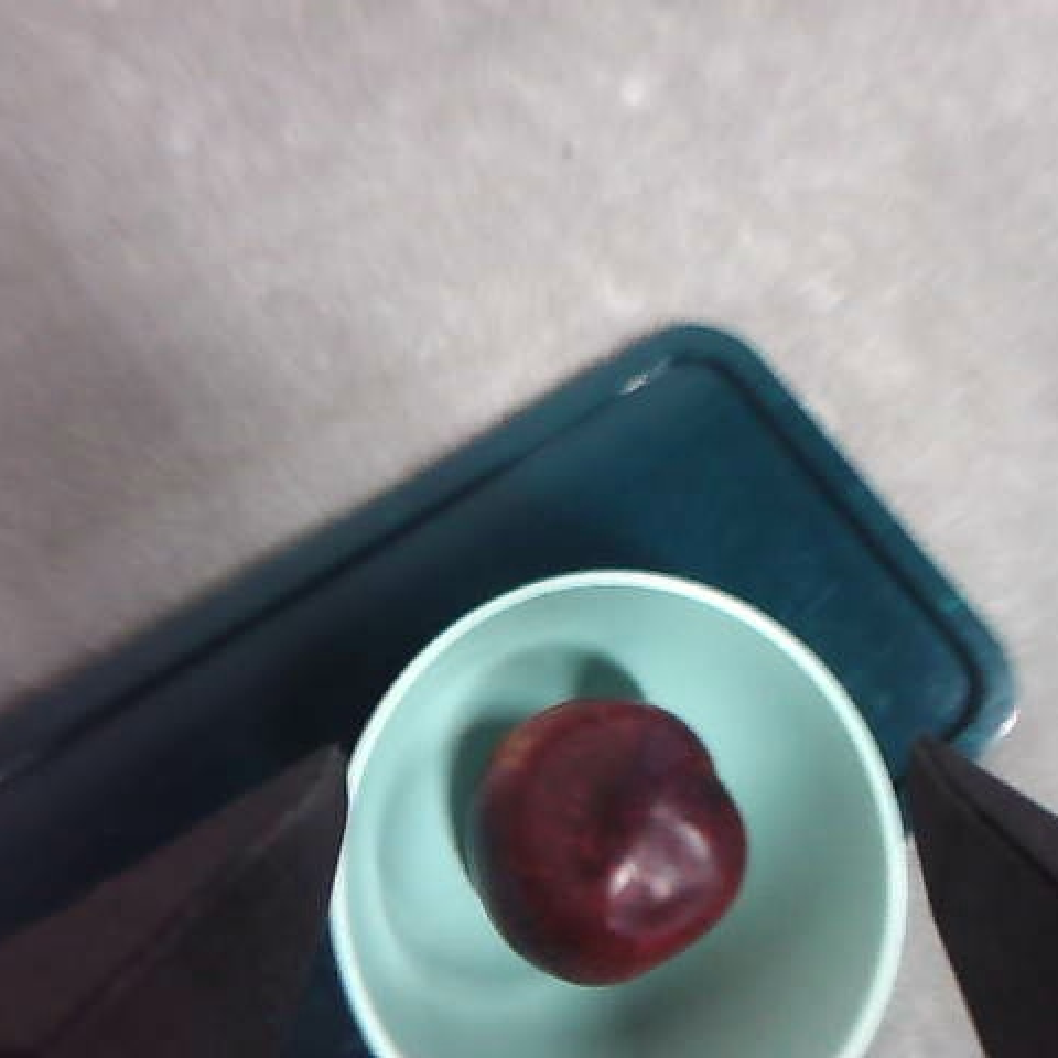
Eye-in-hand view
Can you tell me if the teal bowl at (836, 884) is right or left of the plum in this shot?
right

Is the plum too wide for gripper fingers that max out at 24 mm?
yes

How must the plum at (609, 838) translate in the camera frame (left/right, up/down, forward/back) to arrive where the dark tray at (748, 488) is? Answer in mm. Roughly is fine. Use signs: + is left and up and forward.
[-41, +78, +100]

